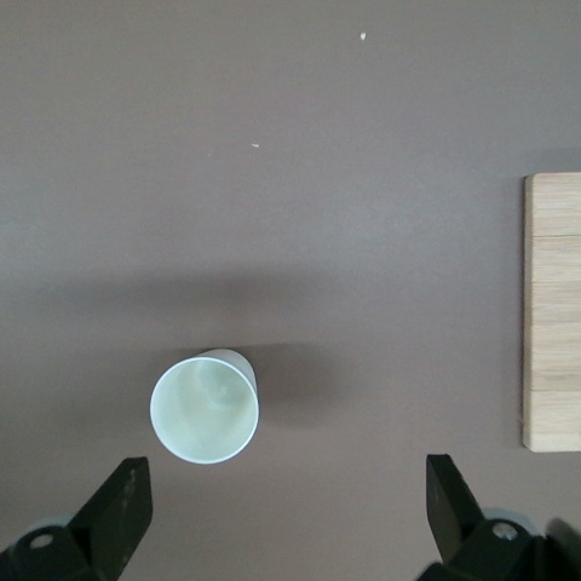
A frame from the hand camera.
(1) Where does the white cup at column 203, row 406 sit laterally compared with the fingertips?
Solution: 8.4 cm left.
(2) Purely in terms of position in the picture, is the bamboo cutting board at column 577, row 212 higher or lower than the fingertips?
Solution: Higher.
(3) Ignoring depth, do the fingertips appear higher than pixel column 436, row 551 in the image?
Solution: Yes.
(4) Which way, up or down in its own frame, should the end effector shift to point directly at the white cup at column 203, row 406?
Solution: Down.
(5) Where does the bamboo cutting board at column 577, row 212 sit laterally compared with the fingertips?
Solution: 22.8 cm right.
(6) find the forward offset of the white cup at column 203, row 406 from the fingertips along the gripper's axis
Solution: 22.8 cm.
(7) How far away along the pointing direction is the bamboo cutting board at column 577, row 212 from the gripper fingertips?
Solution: 23.3 cm.
